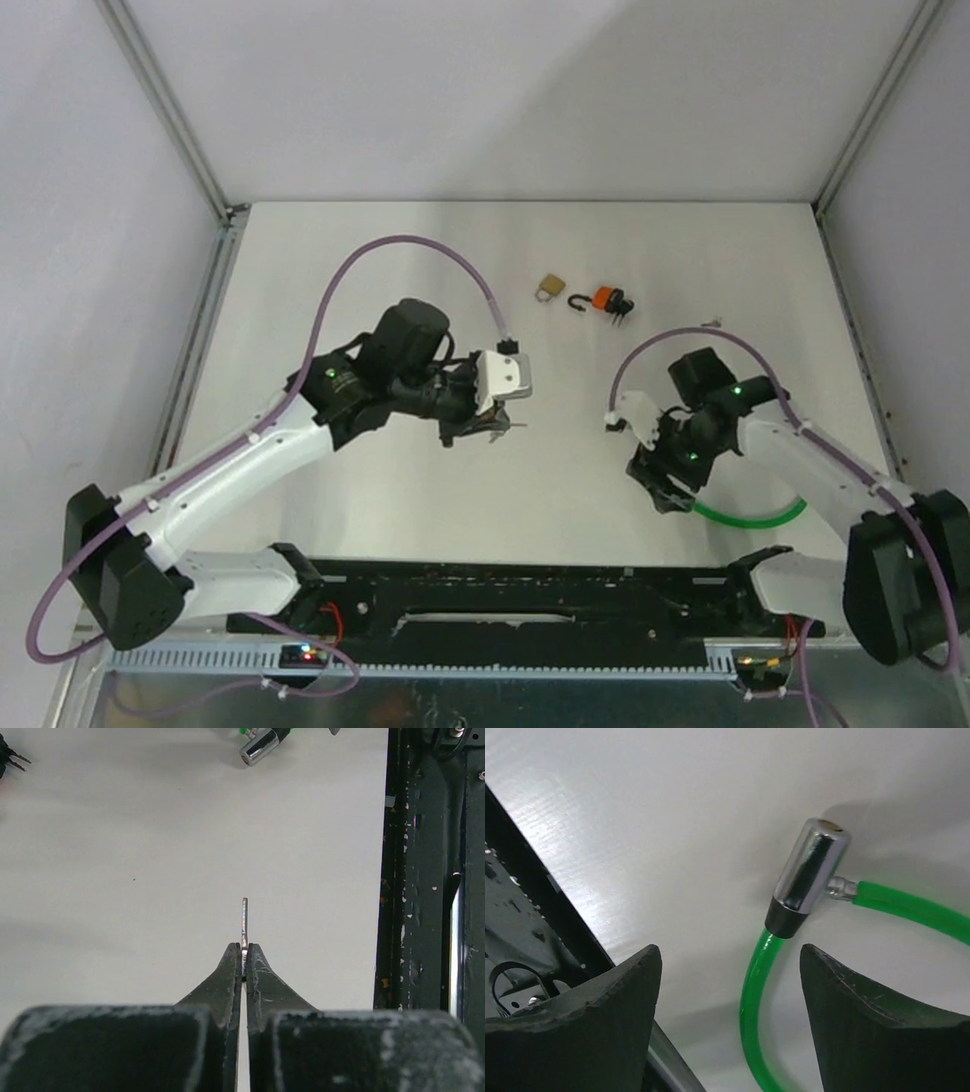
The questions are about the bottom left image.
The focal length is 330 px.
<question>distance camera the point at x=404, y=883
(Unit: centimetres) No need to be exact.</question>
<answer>about 33 centimetres</answer>
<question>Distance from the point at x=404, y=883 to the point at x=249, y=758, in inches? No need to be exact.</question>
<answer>about 8 inches</answer>
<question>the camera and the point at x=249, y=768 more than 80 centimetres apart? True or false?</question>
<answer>false</answer>
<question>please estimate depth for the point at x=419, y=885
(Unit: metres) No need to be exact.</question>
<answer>about 0.33 metres</answer>
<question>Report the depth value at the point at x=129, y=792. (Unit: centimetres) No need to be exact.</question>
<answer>about 37 centimetres</answer>
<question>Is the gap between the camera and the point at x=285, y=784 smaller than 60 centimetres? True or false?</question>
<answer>true</answer>
